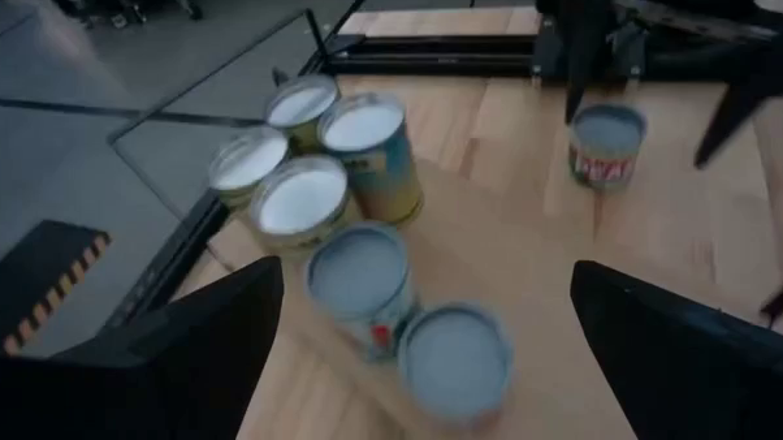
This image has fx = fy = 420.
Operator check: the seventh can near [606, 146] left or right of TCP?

right

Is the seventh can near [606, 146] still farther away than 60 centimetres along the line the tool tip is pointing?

no

